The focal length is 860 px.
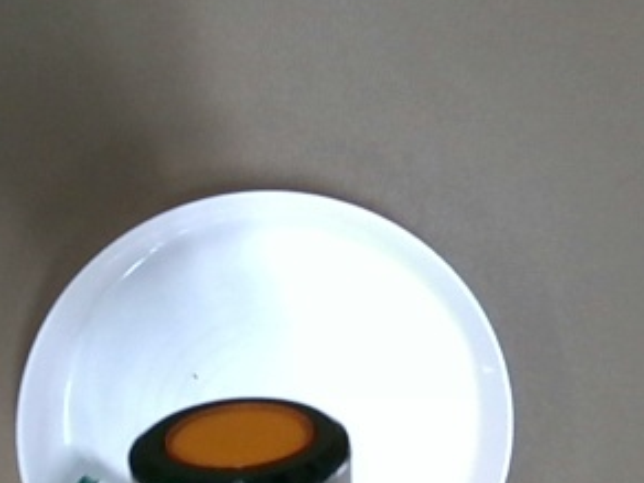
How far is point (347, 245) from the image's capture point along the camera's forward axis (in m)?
0.32

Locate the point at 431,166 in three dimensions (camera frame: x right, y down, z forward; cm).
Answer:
(4.1, -2.7, 32.4)

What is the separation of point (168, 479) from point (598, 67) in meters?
0.26

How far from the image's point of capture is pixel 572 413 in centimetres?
34.0

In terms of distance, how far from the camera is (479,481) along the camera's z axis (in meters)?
0.33

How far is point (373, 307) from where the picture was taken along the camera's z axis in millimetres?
323

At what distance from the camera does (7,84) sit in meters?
0.31

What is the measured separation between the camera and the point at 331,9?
31.4 centimetres

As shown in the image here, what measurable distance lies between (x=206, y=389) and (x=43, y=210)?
3.51 inches

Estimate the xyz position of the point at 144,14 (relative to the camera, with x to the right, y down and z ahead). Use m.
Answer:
(-0.063, -0.079, 0.308)

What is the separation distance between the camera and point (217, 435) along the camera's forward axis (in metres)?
0.14

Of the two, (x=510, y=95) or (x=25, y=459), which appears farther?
(x=510, y=95)

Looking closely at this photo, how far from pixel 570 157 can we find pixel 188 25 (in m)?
0.15

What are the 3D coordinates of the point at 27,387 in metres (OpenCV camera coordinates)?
(-0.106, 0.053, 0.303)

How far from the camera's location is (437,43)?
31.9 centimetres

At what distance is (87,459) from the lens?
319 millimetres

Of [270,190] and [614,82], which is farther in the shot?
[614,82]

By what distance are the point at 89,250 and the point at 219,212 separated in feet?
0.17

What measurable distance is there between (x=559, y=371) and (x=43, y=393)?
0.654 ft

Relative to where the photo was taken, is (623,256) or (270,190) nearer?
(270,190)

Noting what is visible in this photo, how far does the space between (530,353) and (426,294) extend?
52 millimetres
